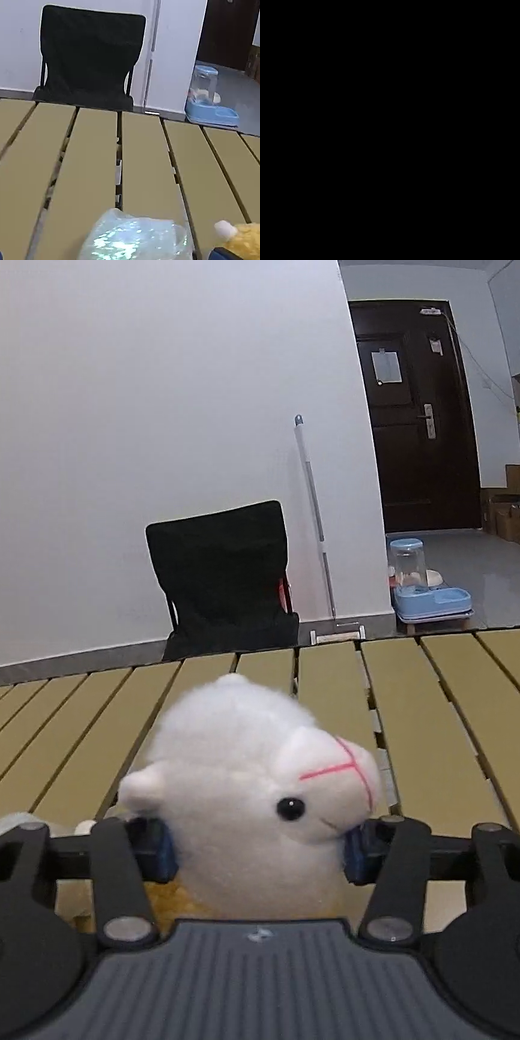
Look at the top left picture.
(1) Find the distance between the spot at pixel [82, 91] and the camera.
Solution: 115.4 centimetres
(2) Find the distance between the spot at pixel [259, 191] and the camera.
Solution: 32.4 centimetres
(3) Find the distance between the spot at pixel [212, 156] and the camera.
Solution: 38.5 centimetres
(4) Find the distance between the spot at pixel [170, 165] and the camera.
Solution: 34.6 centimetres
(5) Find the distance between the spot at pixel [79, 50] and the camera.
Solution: 110.6 centimetres
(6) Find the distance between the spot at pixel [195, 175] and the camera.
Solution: 33.3 centimetres
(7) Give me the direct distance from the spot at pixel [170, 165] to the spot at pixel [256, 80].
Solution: 361.2 centimetres
